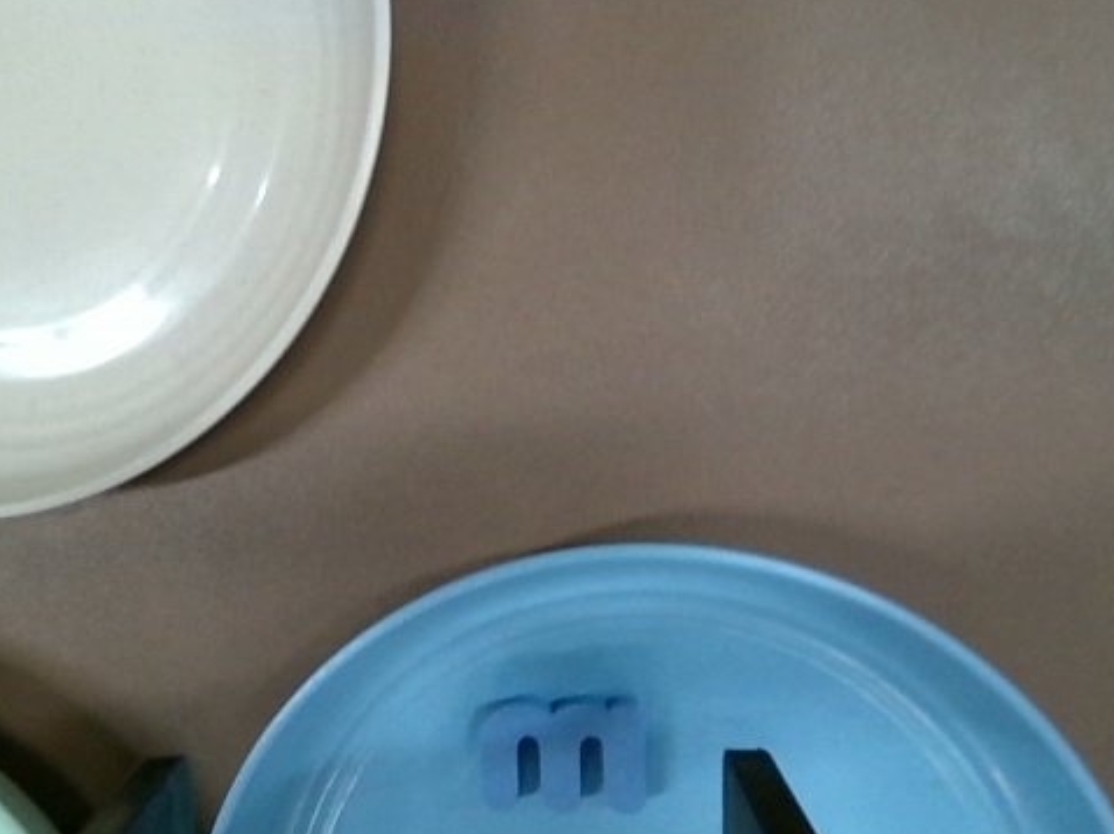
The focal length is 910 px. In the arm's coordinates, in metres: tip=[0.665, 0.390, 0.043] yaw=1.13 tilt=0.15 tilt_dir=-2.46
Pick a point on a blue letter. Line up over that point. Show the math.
Blue letter: at (567, 751)
Where the gripper would land: (493, 696)
Offset right in the image ≈ 0.017 m
Offset up in the image ≈ -0.012 m
Image right, in the arm's axes = (cos(yaw), sin(yaw)) = (cos(1.13), sin(1.13)) = (0.427, 0.904)
Image up, in the arm's axes = (-sin(yaw), cos(yaw)) = (-0.904, 0.427)
Move = offset right × image right + offset up × image up = 0.017 × (0.427, 0.904) + (-0.012) × (-0.904, 0.427) = (0.018, 0.010) m
Target = tip + move = (0.665, 0.390) + (0.018, 0.010) = (0.683, 0.400) m
Distance to move = √(0.018² + 0.010²) = 0.021 m
Lined up before the move (within 0.02 m)? 0.021 ≥ 0.02, so no
